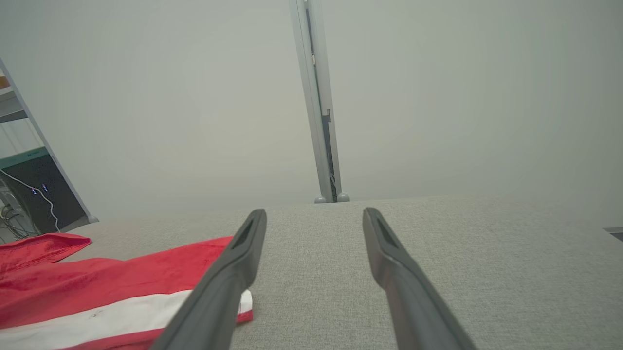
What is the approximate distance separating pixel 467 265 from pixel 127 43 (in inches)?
35.75

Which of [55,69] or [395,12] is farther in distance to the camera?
[55,69]

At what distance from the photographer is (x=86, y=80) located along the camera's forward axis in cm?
71.3

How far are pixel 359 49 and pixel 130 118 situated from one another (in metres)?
0.72

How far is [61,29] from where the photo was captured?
25.84 inches

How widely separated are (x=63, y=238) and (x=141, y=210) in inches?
19.86

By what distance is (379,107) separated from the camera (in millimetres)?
635

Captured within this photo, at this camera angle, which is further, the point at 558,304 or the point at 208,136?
the point at 208,136

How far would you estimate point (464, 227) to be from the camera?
1.061ft

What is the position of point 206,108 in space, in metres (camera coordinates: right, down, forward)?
(-0.298, -0.189, 0.699)

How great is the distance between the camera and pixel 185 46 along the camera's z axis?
0.63 metres

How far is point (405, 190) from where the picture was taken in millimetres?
722

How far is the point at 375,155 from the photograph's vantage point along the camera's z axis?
693mm

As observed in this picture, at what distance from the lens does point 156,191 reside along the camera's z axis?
0.85 metres

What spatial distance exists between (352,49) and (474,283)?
1.801 feet

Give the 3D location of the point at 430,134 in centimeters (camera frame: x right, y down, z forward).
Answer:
(32.9, -10.4, 64.1)

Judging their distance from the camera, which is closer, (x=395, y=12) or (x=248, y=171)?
(x=395, y=12)

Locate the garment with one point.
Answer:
(111, 296)
